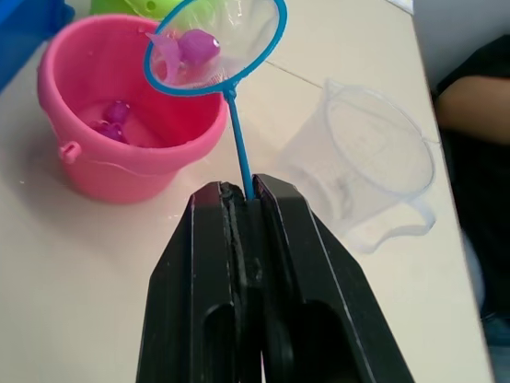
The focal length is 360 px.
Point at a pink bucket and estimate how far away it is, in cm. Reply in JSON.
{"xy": [91, 67], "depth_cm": 23.9}
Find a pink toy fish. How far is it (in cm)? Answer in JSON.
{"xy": [195, 47], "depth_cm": 18.8}
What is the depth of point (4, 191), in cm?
23.0
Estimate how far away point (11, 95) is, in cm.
26.6
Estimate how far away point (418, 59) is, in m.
0.57
